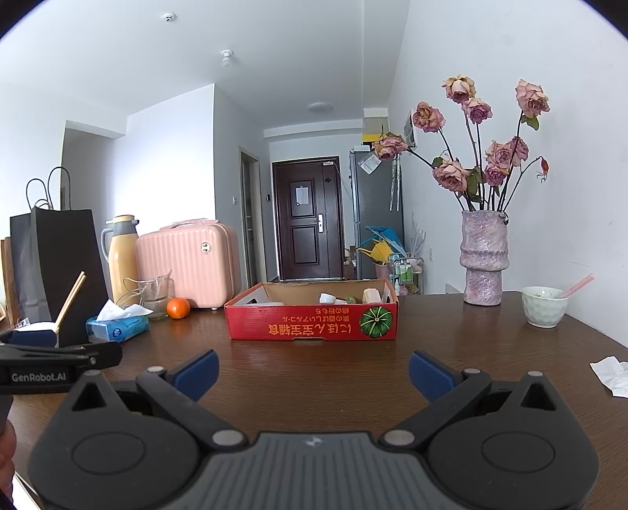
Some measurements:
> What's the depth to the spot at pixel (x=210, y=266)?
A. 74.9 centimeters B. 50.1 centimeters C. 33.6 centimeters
A.
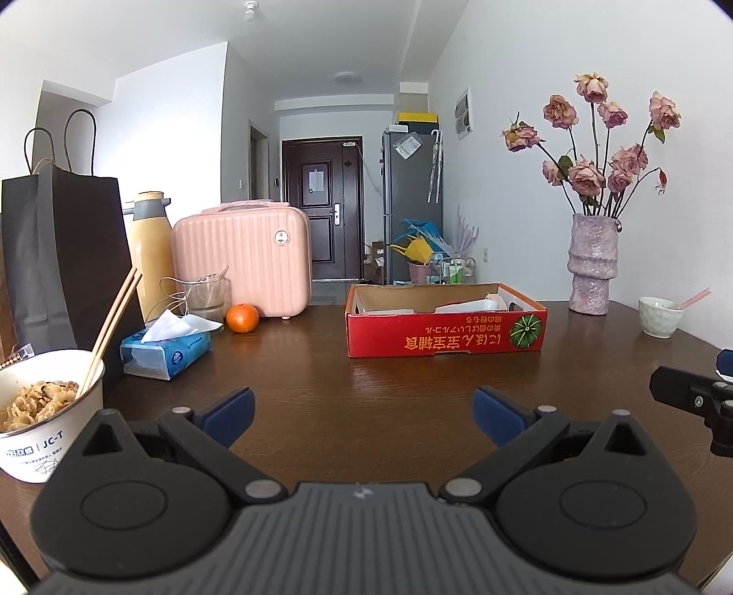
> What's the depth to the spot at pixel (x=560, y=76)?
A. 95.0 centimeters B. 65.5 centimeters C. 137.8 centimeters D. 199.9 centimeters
A.
